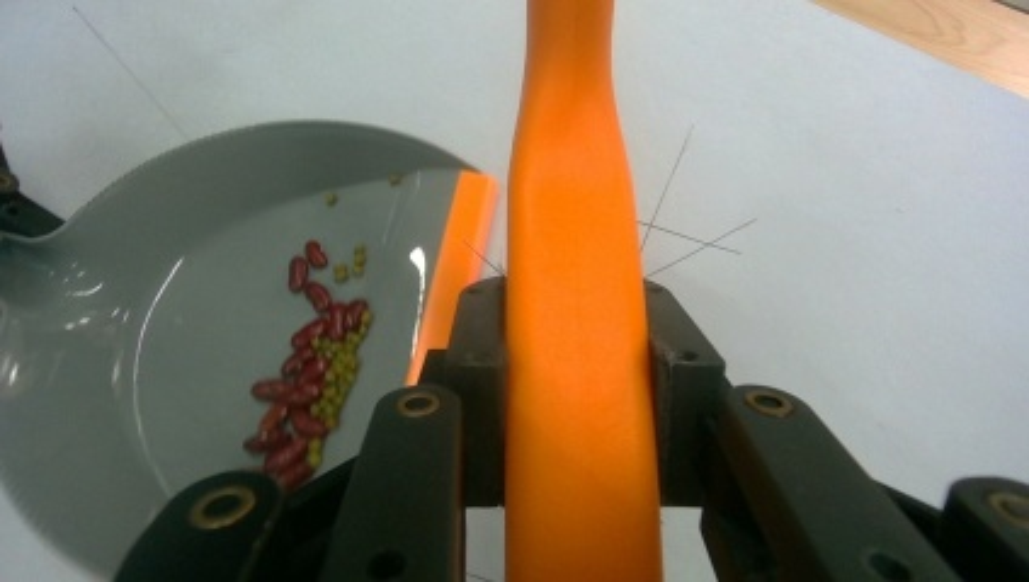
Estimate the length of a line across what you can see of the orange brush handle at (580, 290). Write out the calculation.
True size ≈ 2.2 cm
Endpoints: (507, 293), (641, 288)
Apparent size = √((641 − 507)² + (293 − 288)²) = 134 px
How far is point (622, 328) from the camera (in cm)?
8.3
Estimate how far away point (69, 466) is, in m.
0.192
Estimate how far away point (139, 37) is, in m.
0.309
